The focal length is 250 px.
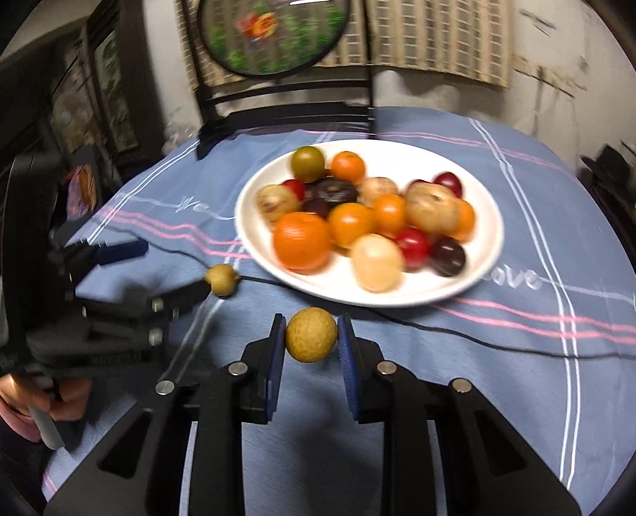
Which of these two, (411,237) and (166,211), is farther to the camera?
(166,211)

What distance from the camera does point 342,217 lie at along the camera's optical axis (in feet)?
0.616

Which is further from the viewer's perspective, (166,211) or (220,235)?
(166,211)

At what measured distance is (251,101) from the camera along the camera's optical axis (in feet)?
3.416

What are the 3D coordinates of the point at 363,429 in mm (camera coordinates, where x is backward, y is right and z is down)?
(-119, 27, 100)

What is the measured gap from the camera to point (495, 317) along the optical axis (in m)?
0.150

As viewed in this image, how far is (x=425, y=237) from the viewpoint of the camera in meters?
0.175

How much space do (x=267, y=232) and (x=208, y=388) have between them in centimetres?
17.5

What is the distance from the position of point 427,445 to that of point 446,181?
0.760 feet

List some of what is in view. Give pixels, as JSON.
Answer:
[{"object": "round fish-painting screen", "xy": [272, 31]}, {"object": "checked curtain", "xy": [434, 31]}]

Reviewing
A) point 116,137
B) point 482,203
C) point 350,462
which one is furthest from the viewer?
point 116,137

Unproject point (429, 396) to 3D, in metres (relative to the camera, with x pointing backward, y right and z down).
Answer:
(-0.066, 0.036, 0.044)

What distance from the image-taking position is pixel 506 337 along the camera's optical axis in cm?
13.8

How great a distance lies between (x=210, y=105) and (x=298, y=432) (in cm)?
57.1

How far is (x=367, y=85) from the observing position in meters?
0.346

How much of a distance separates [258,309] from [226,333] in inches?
1.26

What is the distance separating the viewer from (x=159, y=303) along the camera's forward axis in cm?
11.5

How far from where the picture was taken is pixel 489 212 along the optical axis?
0.197 m
